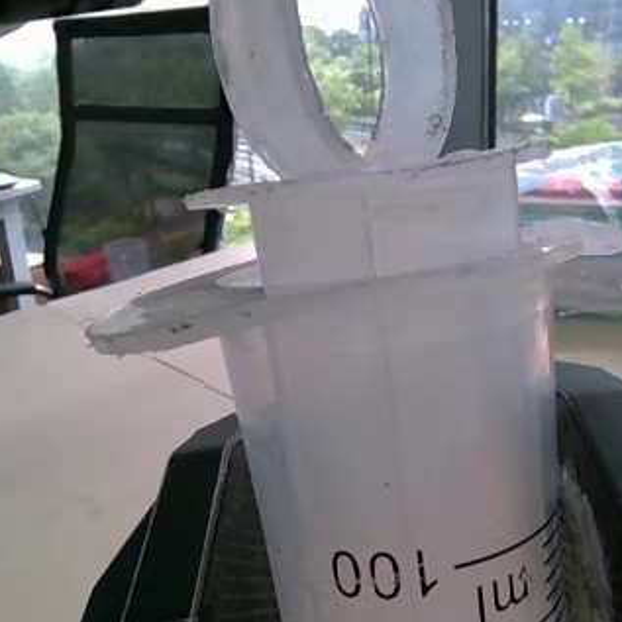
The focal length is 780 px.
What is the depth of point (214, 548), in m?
0.070
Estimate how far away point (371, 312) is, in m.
0.069
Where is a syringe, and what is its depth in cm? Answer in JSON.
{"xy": [389, 509], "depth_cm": 7.4}
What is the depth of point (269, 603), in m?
0.086
